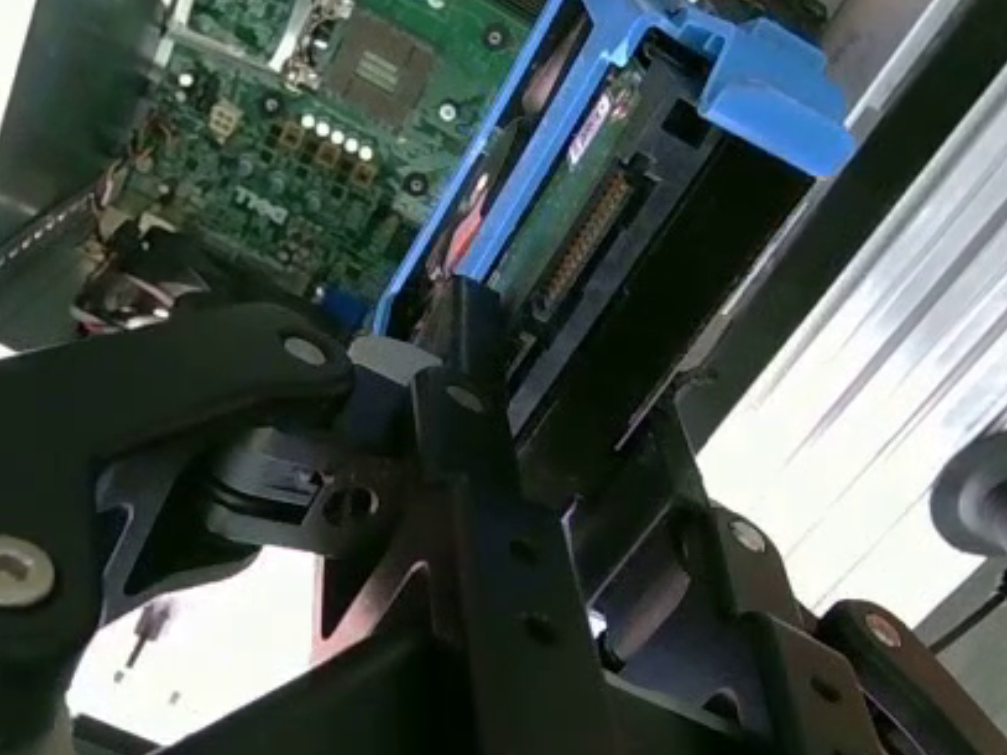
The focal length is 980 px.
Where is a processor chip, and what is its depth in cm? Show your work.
Location: (379, 75)
Opposite edges: (339, 50), (421, 91)
Span in pixels = √((421 − 339)² + (91 − 50)²) = 92 px
Actual span ≈ 4.0 cm
Distance = focal length × actual span / span in pixels = 980 × 4.0 / 92 = 42.6 cm
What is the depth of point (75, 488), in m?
0.08
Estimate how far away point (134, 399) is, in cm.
9.0
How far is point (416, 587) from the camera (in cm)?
9.3
